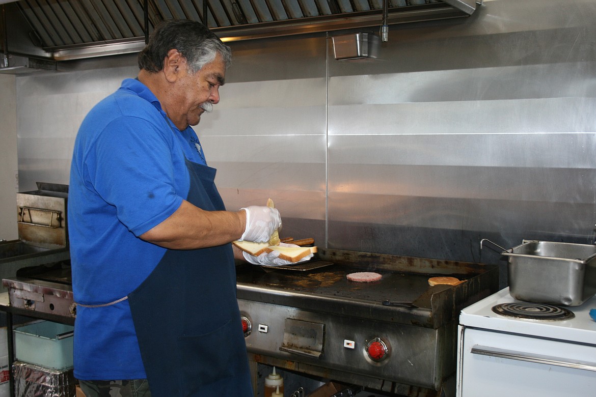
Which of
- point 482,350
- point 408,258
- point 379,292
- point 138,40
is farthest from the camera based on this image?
point 138,40

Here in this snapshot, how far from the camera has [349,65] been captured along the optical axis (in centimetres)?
275

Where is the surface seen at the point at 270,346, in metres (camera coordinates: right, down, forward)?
(-0.11, 0.58, 2.13)

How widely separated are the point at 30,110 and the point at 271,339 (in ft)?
9.03

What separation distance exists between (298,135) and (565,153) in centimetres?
129

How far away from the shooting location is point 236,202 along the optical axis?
3158 mm

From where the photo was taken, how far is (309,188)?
2916mm

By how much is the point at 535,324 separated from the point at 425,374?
1.27 feet

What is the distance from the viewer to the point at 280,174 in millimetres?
2992

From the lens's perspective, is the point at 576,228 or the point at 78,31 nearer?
the point at 576,228

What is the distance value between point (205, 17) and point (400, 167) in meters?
1.23

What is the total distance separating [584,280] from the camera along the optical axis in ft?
5.93

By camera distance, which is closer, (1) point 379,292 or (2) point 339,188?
(1) point 379,292

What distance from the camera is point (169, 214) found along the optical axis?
1.30 meters

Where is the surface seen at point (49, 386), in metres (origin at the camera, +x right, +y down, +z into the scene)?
(-1.18, 0.89, 2.61)

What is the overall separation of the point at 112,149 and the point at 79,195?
0.20m

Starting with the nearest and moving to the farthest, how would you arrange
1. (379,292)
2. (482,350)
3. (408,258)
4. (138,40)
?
1. (482,350)
2. (379,292)
3. (408,258)
4. (138,40)

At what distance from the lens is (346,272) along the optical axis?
251 cm

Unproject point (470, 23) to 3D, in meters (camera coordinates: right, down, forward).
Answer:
(0.77, -0.78, 2.44)

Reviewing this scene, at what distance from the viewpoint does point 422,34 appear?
2549 millimetres

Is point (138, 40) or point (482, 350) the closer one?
point (482, 350)

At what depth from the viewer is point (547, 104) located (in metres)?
2.29

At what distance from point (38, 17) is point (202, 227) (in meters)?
2.77
